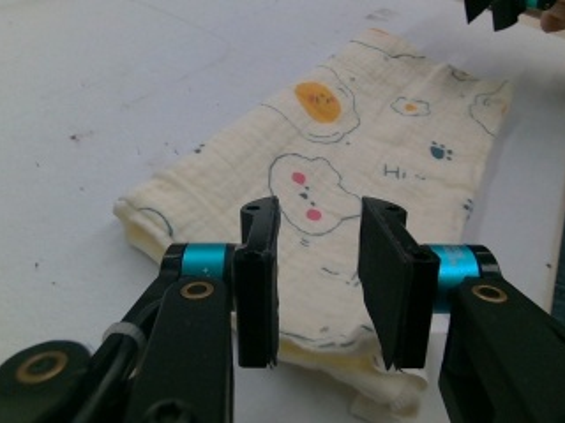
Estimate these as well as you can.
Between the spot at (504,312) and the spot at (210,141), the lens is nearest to the spot at (504,312).
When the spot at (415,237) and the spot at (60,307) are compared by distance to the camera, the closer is the spot at (60,307).
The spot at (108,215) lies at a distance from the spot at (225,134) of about 3 in.
